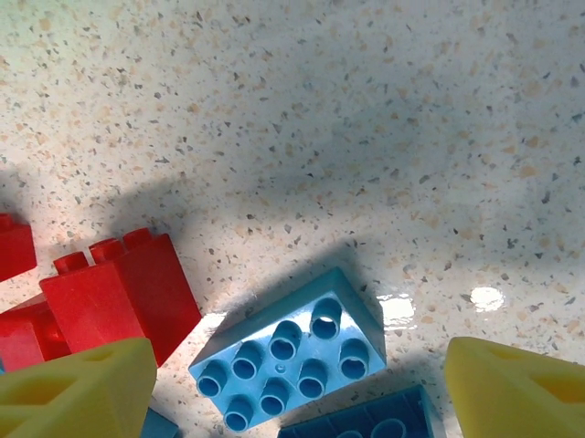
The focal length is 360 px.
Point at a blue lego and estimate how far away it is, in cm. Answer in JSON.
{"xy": [313, 342], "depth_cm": 11.6}
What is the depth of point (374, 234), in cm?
12.2
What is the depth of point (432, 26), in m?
0.103
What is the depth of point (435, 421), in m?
0.124
